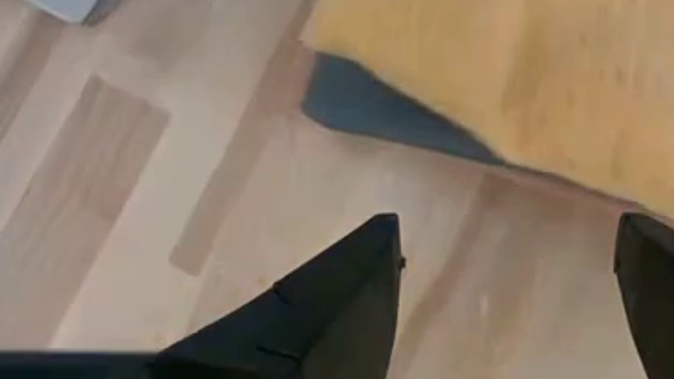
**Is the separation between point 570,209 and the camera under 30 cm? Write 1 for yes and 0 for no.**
1

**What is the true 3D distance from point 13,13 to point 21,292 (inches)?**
4.9 in

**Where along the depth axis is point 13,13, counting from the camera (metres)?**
0.292 m

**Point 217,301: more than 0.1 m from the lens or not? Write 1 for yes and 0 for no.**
1

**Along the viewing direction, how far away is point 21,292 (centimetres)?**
27.7 cm

